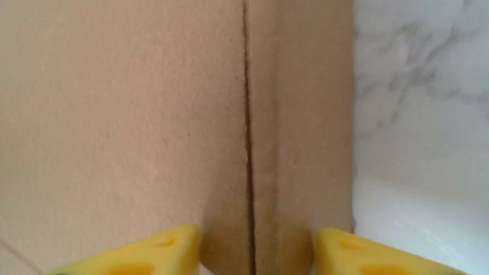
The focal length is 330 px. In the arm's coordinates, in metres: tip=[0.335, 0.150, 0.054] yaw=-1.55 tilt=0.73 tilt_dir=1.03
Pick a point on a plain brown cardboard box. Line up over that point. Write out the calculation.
Plain brown cardboard box: pixel (167, 92)
Where the gripper would land: (258, 242)
Gap right in the image ≈ -0.027 m
Gap up in the image ≈ 0.043 m
Image right, in the arm's axes = (cos(yaw), sin(yaw)) = (cos(-1.55), sin(-1.55)) = (0.021, -1.000)
Image up, in the arm's axes = (-sin(yaw), cos(yaw)) = (1.000, 0.021)
Move = gap right · image right + gap up · image up = -0.027 · (0.021, -1.000) + 0.043 · (1.000, 0.021) = (0.042, 0.028) m
New position = tip + move = (0.335, 0.150) + (0.042, 0.028) = (0.377, 0.178) m
Length of the move = √(0.042² + 0.028²) = 0.050 m
Lined up already (within 0.02 m)? 0.050 ≥ 0.02, so no
